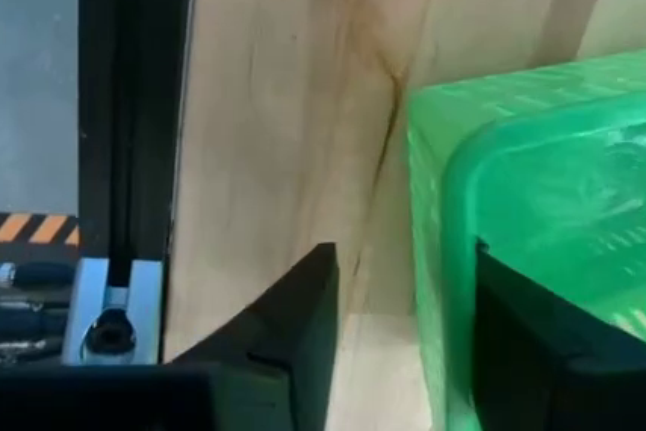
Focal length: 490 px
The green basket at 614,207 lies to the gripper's right.
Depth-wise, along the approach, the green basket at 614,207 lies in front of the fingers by 40mm.
